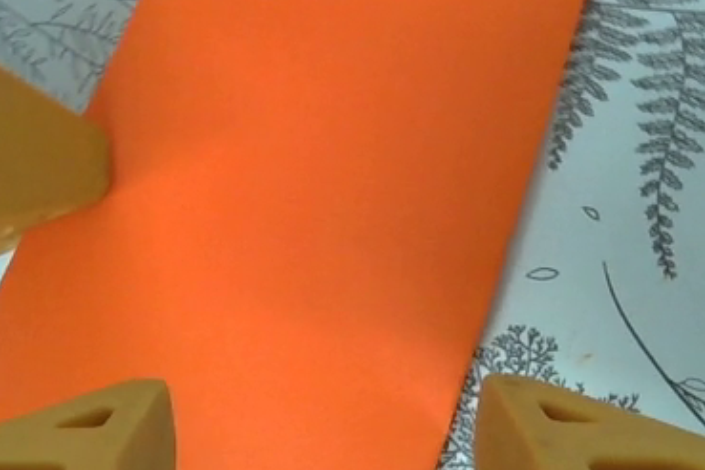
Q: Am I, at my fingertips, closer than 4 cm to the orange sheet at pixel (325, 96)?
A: no
